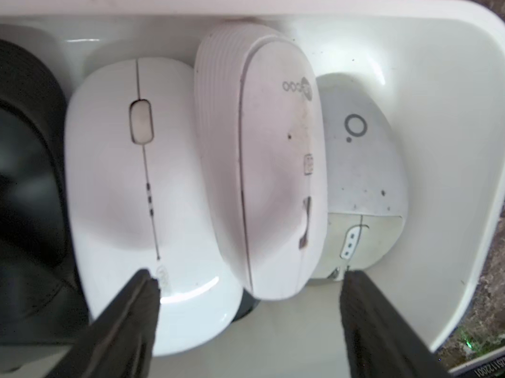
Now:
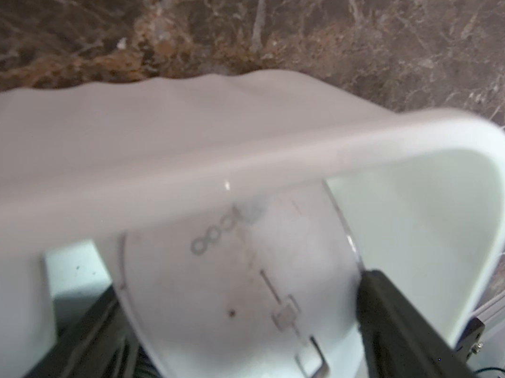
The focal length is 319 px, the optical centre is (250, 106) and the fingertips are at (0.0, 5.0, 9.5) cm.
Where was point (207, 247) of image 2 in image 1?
[289, 90]
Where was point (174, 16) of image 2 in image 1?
out of view
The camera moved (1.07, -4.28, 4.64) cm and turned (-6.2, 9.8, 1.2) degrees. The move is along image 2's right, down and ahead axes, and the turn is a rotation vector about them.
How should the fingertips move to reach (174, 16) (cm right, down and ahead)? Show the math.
Match in image 1: out of view, so can't triangulate
Estimated depth ~ 8.9 cm
Right of the camera ~ -2.1 cm
Down from the camera ~ -2.3 cm
From the fingertips = (right, down, depth) - fingertips = (-2.1, -2.3, 8.9) - (0.0, 5.0, 9.5) = (-2.1, -7.3, -0.6) cm
Between the fingers? no
